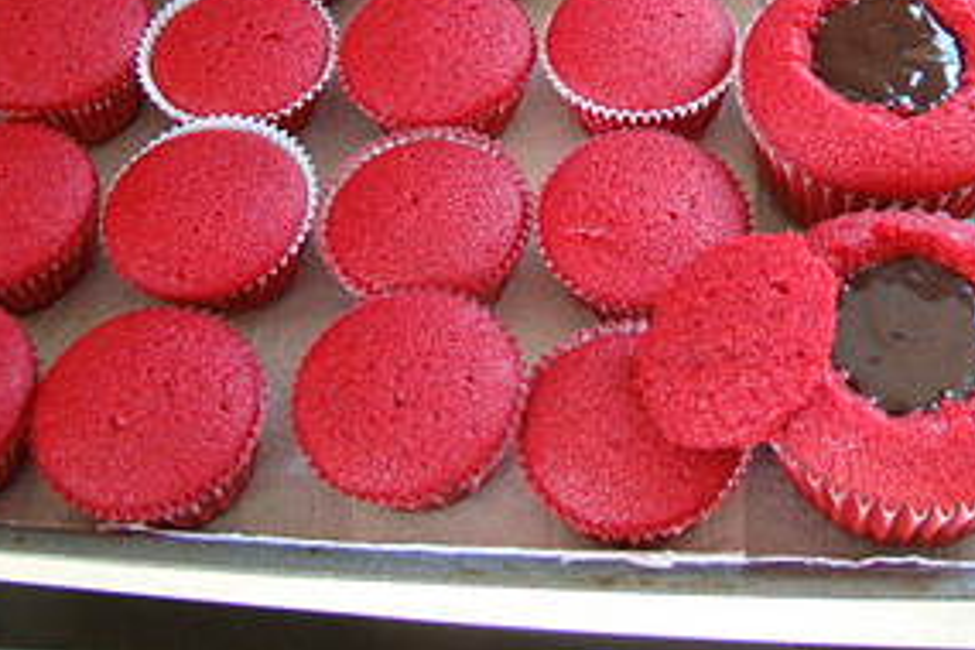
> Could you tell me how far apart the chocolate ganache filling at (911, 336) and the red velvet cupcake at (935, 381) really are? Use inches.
About 0.4 inches apart.
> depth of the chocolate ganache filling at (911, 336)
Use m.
0.457 metres from the camera.
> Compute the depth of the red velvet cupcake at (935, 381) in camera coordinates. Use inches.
Close to 17.8 inches.
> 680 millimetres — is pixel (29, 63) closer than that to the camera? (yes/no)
Yes
